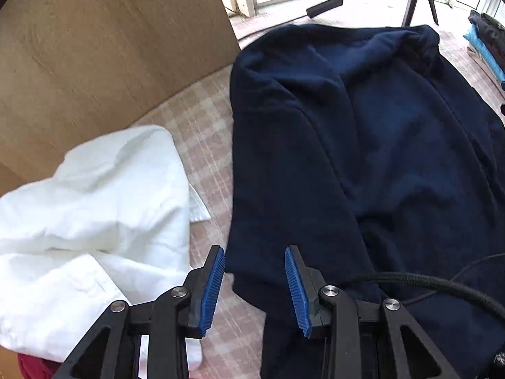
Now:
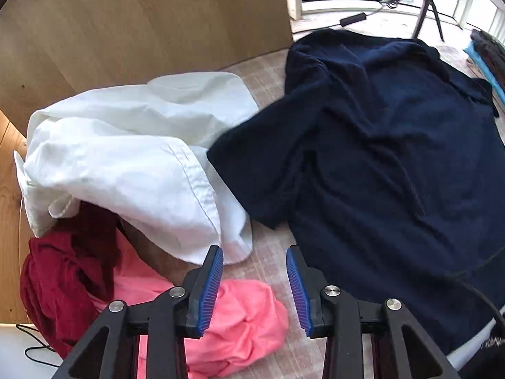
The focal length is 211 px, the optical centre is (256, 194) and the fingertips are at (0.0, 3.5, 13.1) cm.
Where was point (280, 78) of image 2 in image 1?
[221, 116]
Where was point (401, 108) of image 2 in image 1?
[398, 146]
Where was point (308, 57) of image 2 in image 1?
[261, 77]
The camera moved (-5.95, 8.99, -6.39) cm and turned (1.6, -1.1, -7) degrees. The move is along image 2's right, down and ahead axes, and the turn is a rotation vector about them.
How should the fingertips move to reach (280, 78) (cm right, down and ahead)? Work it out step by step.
Match in image 1: (221, 116)
Lens distortion: too large to triangulate
Depth by eye ≈ 27.3 cm
Right of the camera ≈ 3.5 cm
Down from the camera ≈ -16.8 cm
From the fingertips = (right, down, depth) − fingertips = (3.5, -16.8, 27.3) − (0.0, 3.5, 13.1) = (3.5, -20.3, 14.2) cm
Would the fingertips close on that exact spot? no
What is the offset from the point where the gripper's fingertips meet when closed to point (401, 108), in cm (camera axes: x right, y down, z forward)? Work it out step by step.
Match in image 1: (398, 146)
Lens distortion: too large to triangulate
Depth by eye ≈ 21.7 cm
Right of the camera ≈ 19.6 cm
Down from the camera ≈ -11.5 cm
From the fingertips = (right, down, depth) − fingertips = (19.6, -11.5, 21.7) − (0.0, 3.5, 13.1) = (19.6, -15.0, 8.6) cm
Would the fingertips close on that exact spot? no
